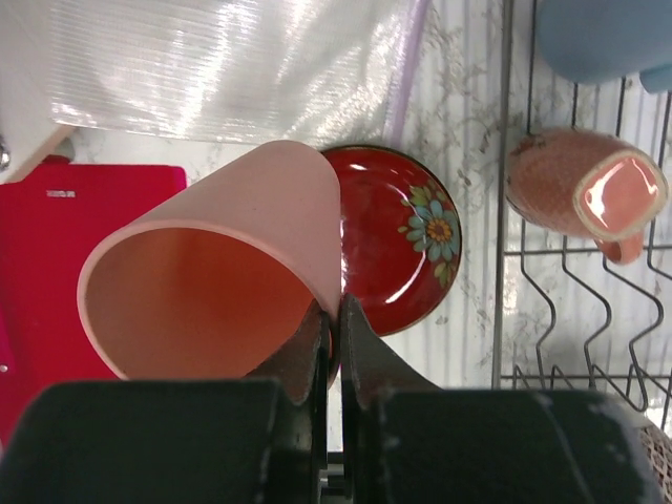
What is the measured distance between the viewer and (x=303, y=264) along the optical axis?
0.388 feet

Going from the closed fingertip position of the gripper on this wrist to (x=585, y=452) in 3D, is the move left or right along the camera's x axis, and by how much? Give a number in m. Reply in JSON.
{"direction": "right", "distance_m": 0.020}

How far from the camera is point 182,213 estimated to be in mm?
114

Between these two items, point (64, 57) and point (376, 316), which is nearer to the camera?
point (64, 57)

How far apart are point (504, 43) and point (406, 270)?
0.182m

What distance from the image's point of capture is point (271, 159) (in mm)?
181

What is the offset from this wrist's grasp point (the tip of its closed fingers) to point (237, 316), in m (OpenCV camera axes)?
(-0.044, 0.009, 0.031)

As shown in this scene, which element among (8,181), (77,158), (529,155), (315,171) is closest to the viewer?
(315,171)

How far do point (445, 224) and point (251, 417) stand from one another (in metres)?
0.299

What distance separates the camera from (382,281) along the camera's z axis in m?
0.345

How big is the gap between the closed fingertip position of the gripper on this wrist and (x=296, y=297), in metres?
0.040

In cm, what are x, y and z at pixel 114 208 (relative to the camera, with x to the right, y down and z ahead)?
(-20.0, -4.0, 36.0)

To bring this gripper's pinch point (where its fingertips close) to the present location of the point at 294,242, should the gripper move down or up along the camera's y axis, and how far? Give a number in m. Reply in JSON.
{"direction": "up", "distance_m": 0.022}

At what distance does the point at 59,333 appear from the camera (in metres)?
0.401

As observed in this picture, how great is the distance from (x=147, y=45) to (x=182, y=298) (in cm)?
18.6

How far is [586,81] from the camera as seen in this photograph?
0.259 meters

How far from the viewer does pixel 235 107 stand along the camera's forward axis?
280 millimetres

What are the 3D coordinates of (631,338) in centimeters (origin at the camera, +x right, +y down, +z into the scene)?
(24.3, 7.1, 34.1)

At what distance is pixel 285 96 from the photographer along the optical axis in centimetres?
28.2

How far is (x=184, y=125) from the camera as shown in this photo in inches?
11.05

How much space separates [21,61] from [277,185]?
24.3 centimetres

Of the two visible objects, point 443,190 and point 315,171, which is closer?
point 315,171

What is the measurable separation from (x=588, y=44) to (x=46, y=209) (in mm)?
430

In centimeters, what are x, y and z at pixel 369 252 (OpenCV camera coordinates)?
(2.2, -0.1, 33.9)

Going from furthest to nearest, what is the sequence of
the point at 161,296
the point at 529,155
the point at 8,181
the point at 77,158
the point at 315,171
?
1. the point at 77,158
2. the point at 8,181
3. the point at 529,155
4. the point at 315,171
5. the point at 161,296

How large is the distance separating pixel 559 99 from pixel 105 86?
0.314 meters

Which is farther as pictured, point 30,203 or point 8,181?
point 30,203
